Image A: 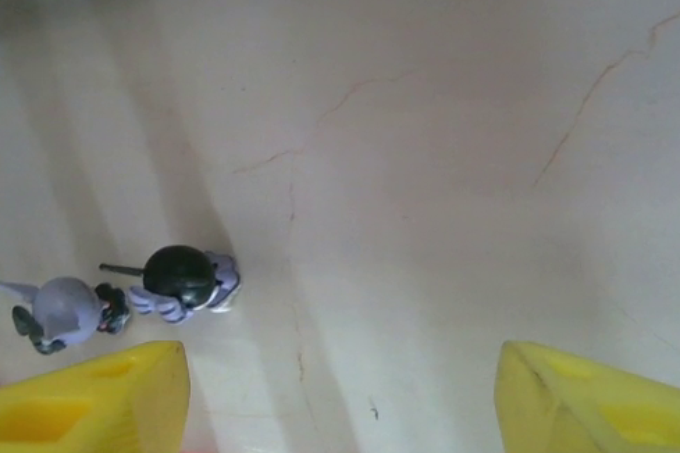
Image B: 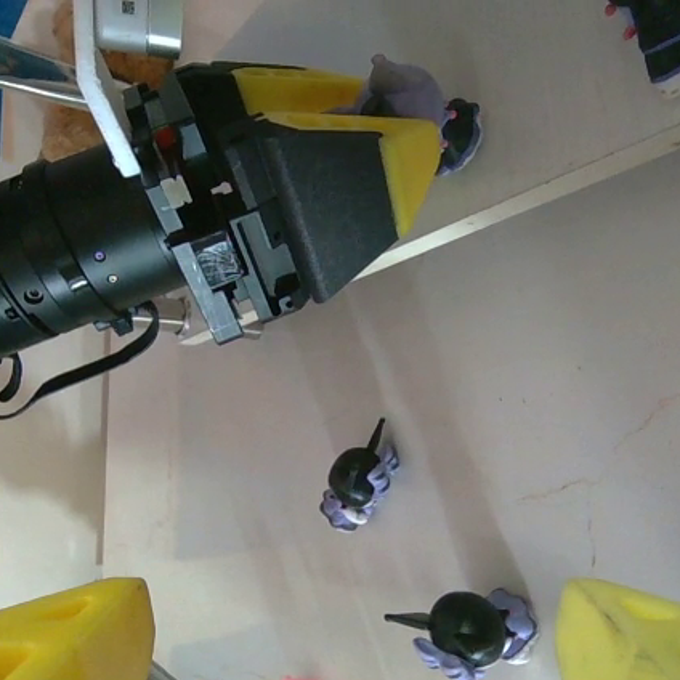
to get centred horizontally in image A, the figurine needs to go right.
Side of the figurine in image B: right.
